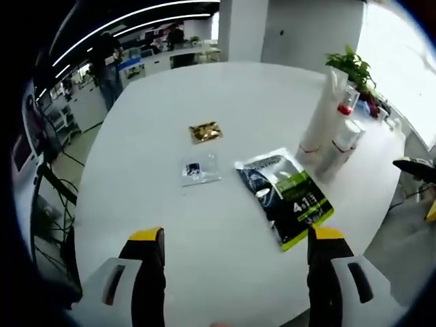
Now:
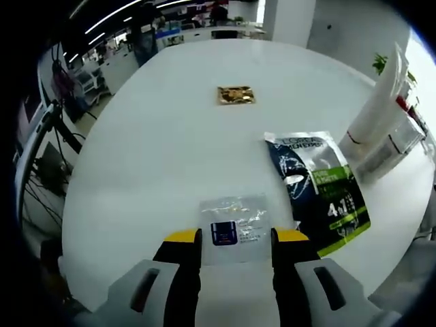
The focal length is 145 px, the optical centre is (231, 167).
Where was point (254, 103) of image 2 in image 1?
[221, 137]
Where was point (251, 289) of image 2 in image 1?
[253, 275]
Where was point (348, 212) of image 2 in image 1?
[311, 206]
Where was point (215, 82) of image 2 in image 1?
[185, 121]
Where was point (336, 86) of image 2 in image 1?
[291, 98]
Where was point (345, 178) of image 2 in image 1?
[303, 181]
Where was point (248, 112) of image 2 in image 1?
[219, 147]
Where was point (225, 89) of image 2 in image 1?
[196, 128]
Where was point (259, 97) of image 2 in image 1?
[225, 130]
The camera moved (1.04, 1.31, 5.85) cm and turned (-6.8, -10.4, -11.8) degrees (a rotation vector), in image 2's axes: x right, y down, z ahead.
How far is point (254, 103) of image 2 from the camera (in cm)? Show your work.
Match in image 1: (221, 137)
Lens distortion: too large to triangulate
Depth ≈ 22.1 cm
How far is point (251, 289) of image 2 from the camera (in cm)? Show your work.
Match in image 1: (253, 275)
Lens distortion: too large to triangulate
Depth ≈ 9.4 cm
